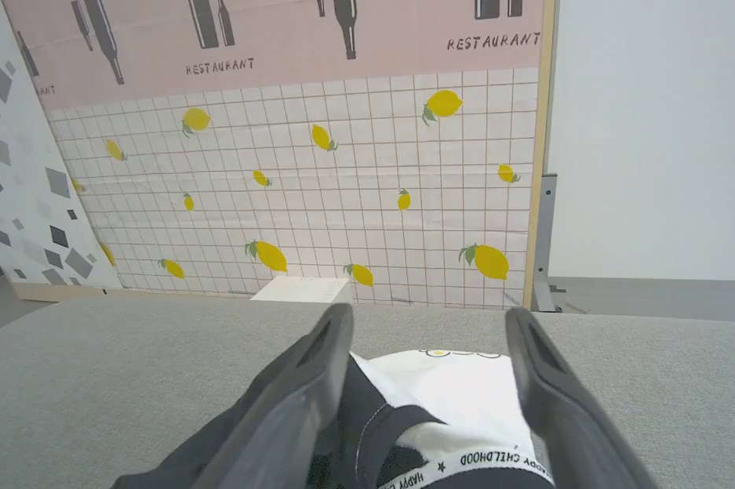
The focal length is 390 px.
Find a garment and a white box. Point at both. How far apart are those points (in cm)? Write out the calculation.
Garment: pixel (427, 476), depth: about 20.8 cm
White box: pixel (291, 288), depth: about 102.2 cm
Offset across the image: about 34.2 cm
Depth offset = 102.2 - 20.8 = 81.4 cm
Distance = sqrt(offset across the image^2 + depth offset^2) = sqrt(34.2^2 + 81.4^2) = 88.3 cm
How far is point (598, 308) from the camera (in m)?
1.12
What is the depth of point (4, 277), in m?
1.60
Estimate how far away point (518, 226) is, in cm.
88.4
